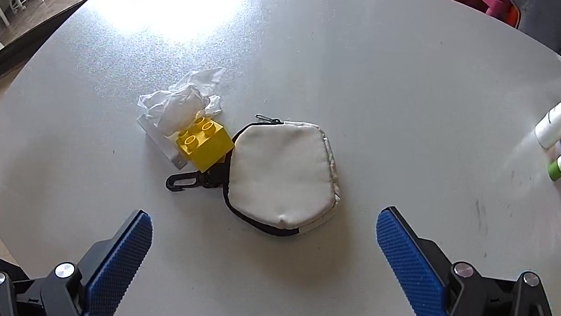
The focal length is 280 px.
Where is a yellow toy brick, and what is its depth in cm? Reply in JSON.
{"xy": [206, 140], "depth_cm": 18.9}
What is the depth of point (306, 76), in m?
0.254
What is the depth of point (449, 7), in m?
0.309
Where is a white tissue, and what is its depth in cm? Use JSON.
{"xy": [173, 108], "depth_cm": 20.6}
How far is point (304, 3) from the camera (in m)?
0.318
